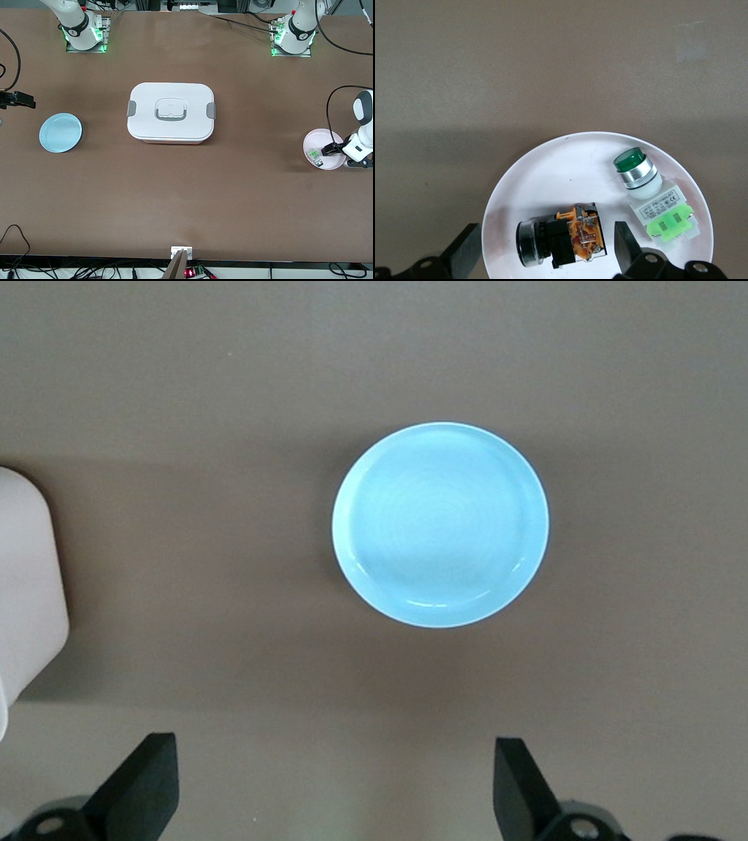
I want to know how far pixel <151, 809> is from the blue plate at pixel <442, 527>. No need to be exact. 37cm
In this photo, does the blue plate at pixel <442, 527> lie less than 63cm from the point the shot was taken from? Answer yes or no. Yes
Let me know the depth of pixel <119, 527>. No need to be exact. 50cm
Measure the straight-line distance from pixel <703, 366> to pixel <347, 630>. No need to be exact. 38cm
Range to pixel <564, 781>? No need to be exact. 57cm
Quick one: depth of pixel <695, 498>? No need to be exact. 46cm
